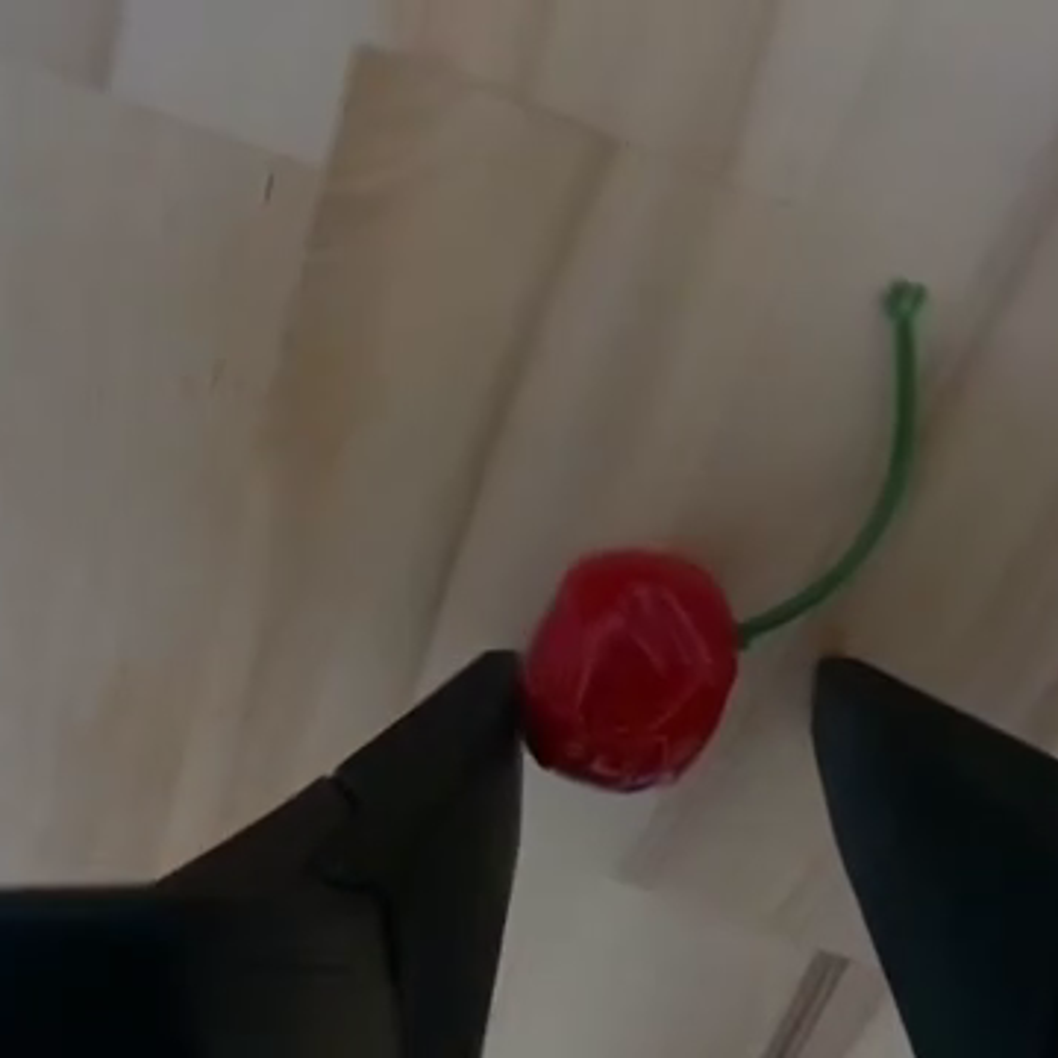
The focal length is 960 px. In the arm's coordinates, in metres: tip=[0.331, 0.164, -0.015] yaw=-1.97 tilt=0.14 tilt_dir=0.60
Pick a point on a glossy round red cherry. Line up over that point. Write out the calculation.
Glossy round red cherry: at (633, 662)
Going straight down, the gripper lands at: (674, 705)
Offset right in the picture ≈ -0.004 m
Offset up in the picture ≈ 0.012 m
Picture right, in the arm's axes = (cos(yaw), sin(yaw)) = (cos(-1.97), sin(-1.97)) = (-0.389, -0.921)
Picture up, in the arm's axes = (-sin(yaw), cos(yaw)) = (0.921, -0.389)
Move = offset right * picture right + offset up * picture up = -0.004 * (-0.389, -0.921) + 0.012 * (0.921, -0.389) = (0.013, -0.001) m
Target = tip + move = (0.331, 0.164) + (0.013, -0.001) = (0.344, 0.163) m
Length of the move = sqrt(0.013^2 + (-0.001)^2) = 0.013 m
Lined up already (within 0.02 m)? 0.013 < 0.02, so yes
